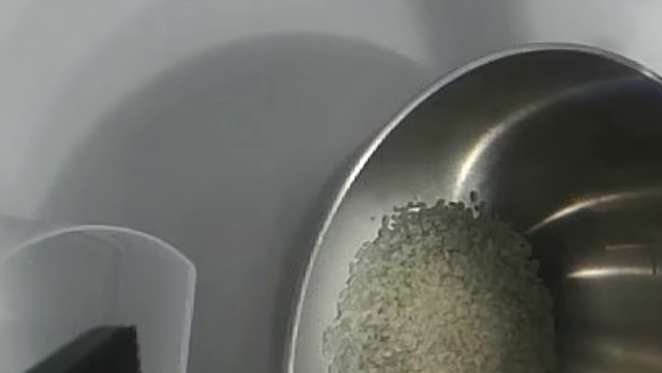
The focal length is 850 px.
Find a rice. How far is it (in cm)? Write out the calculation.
Location: (439, 344)
Endpoints: (330, 367), (552, 321)
Size in pixels = sqrt((552 - 330)**2 + (367 - 321)**2) = 227 px
Physical size ~ 9.8 cm
Distance = focal length * physical size / size in pixels = 850 * 9.8 / 227 = 36.7 cm
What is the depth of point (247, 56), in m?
0.338
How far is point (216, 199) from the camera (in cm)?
33.0
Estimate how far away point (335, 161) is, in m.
0.356
